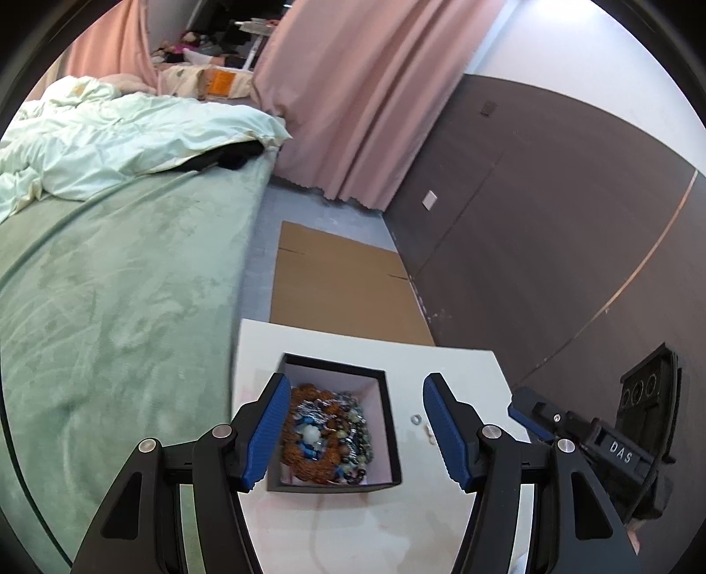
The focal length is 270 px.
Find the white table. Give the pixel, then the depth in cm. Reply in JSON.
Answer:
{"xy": [336, 530], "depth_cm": 18.0}

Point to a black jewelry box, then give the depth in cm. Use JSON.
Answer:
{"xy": [392, 440], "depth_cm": 21.5}

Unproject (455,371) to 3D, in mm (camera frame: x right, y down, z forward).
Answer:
(152, 99, 388)

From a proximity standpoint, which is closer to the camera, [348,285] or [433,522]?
[433,522]

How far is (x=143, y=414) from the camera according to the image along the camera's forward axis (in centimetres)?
17.4

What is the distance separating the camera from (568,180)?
598mm

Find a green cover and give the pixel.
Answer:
(110,309)

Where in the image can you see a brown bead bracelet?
[317, 459]

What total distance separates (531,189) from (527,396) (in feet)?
2.969

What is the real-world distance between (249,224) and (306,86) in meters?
1.118

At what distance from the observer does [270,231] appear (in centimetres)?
116.4

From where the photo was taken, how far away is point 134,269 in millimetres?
261

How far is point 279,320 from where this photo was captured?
865 mm

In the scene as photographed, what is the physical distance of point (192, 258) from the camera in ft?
1.058

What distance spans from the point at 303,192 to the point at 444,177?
0.847 metres

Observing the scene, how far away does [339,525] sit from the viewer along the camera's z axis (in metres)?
0.185

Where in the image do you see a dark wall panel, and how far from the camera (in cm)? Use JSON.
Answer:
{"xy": [528, 229], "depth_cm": 75.3}

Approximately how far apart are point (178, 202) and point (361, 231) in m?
1.216

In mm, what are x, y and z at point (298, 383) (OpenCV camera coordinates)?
(-57, 76, 258)

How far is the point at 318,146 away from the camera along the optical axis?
1.305 m

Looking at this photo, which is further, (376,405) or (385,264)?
(385,264)

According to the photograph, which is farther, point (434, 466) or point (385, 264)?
point (385, 264)
